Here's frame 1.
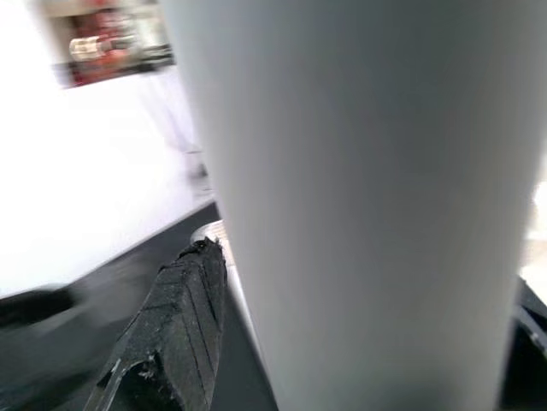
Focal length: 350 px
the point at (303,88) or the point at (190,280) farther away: point at (190,280)
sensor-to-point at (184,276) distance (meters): 0.07
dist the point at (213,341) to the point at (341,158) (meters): 0.05
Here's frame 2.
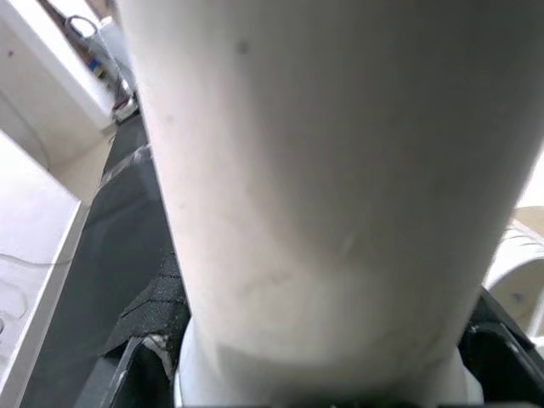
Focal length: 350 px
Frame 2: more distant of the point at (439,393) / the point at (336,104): point at (439,393)
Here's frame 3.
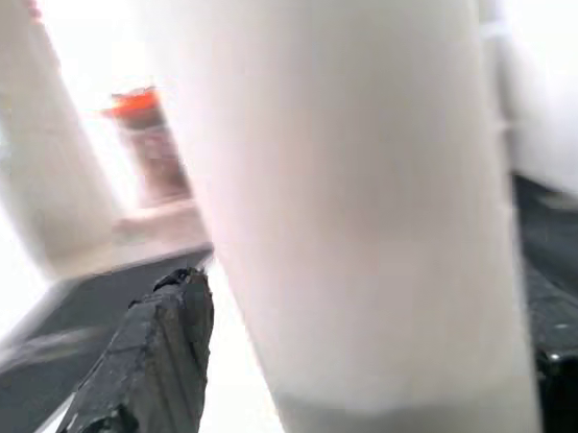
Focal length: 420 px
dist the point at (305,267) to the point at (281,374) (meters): 0.02
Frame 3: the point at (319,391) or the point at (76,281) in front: point at (319,391)
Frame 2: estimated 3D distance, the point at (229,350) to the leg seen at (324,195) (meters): 0.03
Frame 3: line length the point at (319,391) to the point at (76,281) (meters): 0.70
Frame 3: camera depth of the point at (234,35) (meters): 0.05
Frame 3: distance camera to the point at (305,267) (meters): 0.05
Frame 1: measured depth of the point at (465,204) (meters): 0.05
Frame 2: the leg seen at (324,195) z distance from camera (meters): 0.04
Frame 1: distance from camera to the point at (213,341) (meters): 0.07
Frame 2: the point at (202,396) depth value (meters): 0.06
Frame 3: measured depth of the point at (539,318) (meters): 0.06
